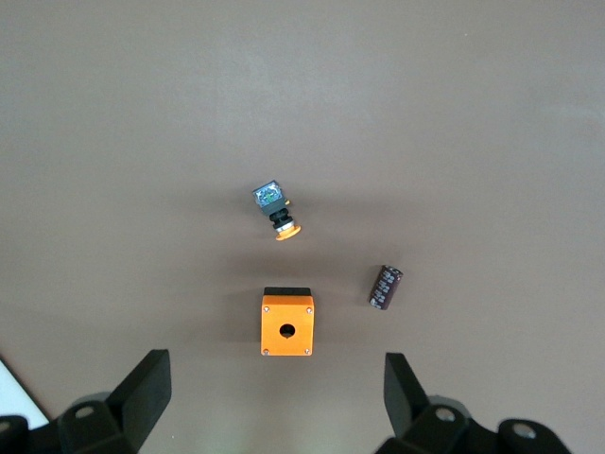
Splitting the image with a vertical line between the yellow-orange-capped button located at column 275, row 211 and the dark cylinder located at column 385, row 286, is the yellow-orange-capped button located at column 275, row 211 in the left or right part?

Left.

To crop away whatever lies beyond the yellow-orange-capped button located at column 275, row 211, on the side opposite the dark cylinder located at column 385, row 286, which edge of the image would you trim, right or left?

Left.

